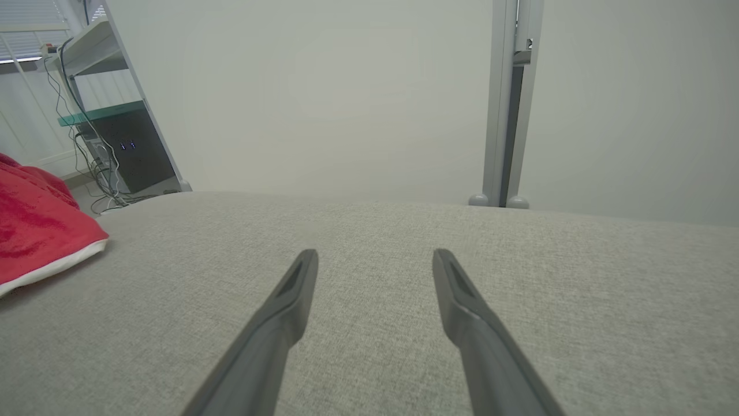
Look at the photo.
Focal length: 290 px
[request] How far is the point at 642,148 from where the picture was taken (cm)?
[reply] About 43.6 cm from the camera.
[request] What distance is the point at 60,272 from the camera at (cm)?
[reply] 24.3 cm from the camera.
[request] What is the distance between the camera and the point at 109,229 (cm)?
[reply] 33.3 cm.
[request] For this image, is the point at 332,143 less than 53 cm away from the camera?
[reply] No
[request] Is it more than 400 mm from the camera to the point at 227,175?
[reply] Yes
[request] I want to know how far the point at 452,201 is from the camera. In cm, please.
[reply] It's roughly 61.9 cm from the lens.
